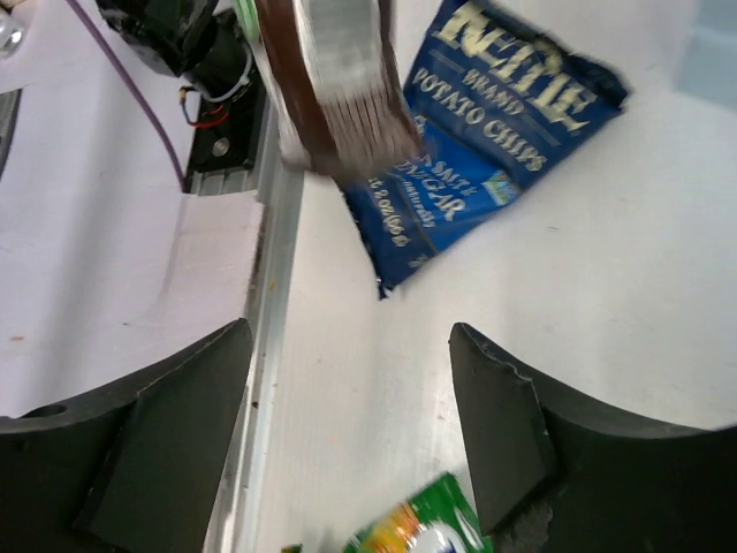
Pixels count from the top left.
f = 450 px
**Question:** Relative to my gripper, is the blue bag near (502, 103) on the left or the right? Tell me briefly.
**Answer:** The answer is right.

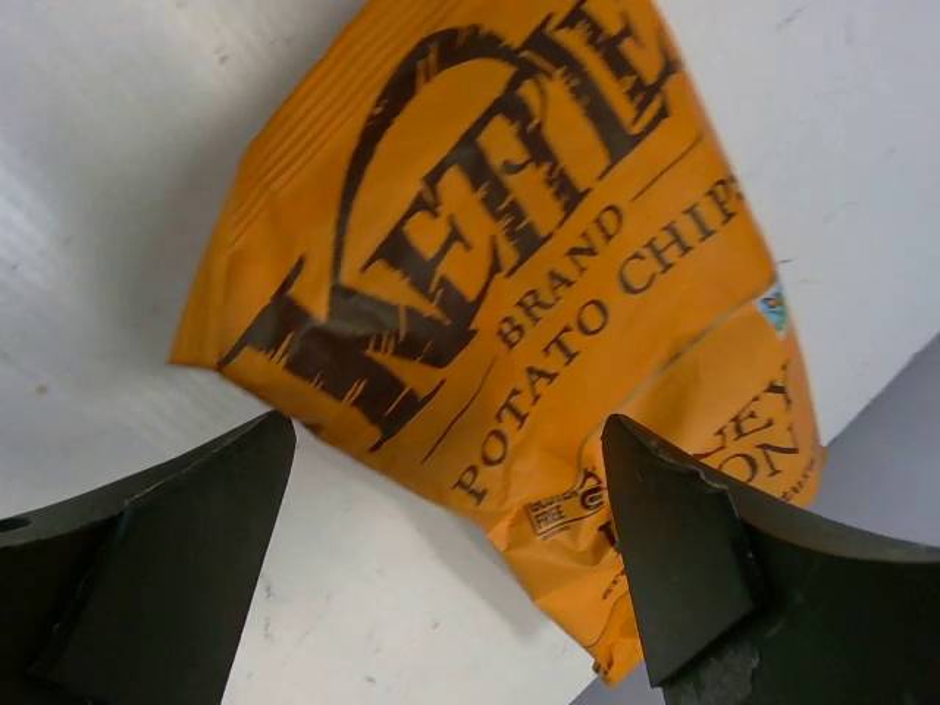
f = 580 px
**Question:** Relative to my gripper, is the orange crisp bag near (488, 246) on the left or the right? Tell me briefly.
**Answer:** The answer is right.

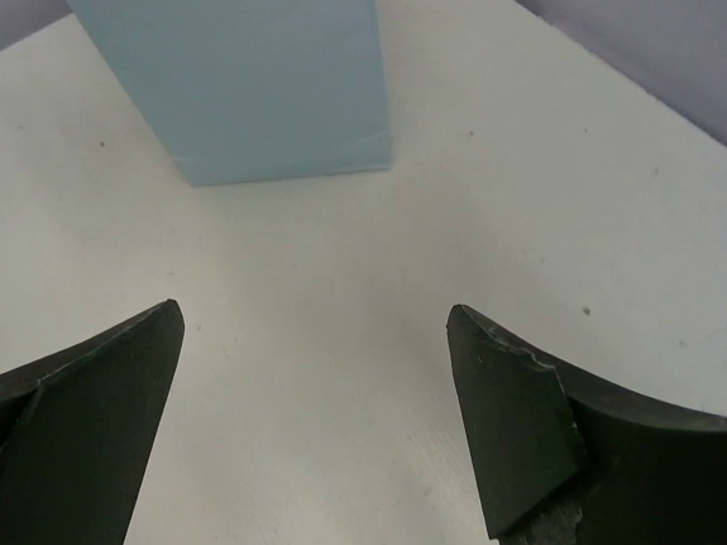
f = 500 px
**Question:** Relative to my gripper, is the pale blue bag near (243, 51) on the left or the right? Tell me briefly.
**Answer:** The answer is left.

